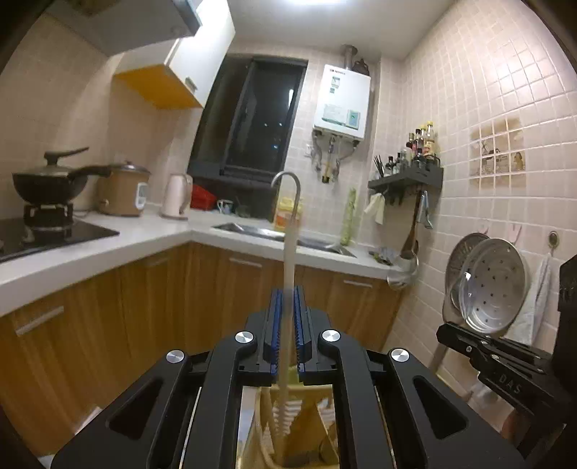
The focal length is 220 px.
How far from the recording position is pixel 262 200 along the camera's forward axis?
1.513 metres

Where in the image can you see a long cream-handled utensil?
(289, 252)

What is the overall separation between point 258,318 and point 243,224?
4.181ft

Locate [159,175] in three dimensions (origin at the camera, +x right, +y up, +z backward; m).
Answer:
(-0.798, 0.398, -1.172)

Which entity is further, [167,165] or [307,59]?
[307,59]

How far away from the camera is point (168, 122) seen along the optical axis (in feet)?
3.692

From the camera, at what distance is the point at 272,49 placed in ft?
4.279

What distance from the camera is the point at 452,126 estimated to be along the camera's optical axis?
686 millimetres

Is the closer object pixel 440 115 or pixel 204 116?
pixel 440 115

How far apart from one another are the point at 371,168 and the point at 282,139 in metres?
0.649

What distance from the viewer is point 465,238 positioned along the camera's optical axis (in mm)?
597

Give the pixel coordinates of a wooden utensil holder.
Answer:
(307, 425)

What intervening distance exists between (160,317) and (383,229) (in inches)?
50.94

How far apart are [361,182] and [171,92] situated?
4.332 feet

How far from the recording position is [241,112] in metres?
1.439

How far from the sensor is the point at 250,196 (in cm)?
151.0

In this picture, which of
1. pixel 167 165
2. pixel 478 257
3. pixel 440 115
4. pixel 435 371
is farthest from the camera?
pixel 167 165

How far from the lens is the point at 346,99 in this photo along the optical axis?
1231 mm

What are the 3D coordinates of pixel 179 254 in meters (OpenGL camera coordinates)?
(-0.450, -0.061, -0.841)
